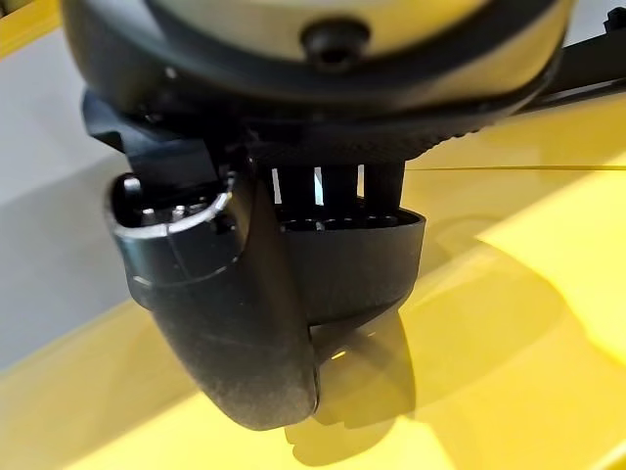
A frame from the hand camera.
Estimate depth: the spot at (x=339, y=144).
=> 6 cm.
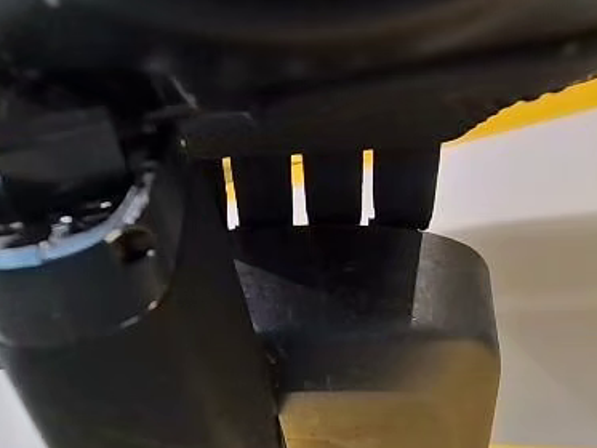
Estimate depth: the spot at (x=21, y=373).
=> 6 cm.
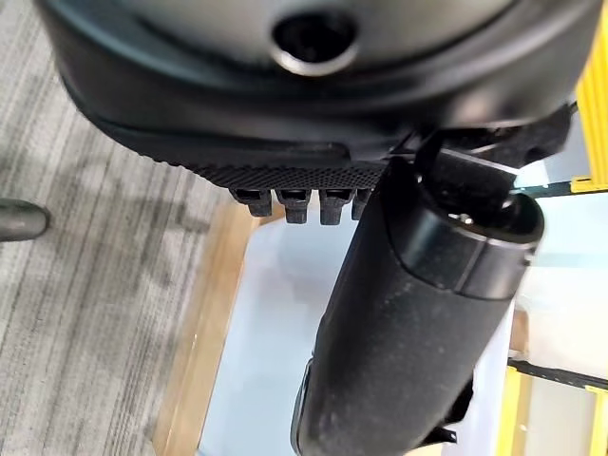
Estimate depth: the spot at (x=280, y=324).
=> 38 cm.
